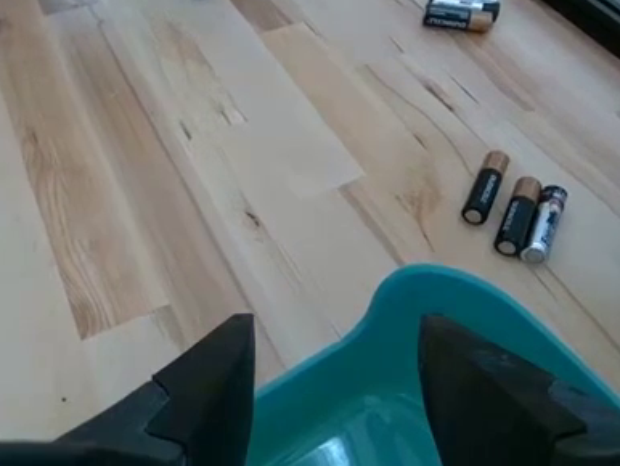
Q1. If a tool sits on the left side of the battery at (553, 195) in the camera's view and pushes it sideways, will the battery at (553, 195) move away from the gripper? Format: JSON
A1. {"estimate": "yes"}

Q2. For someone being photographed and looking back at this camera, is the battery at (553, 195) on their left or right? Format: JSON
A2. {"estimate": "left"}

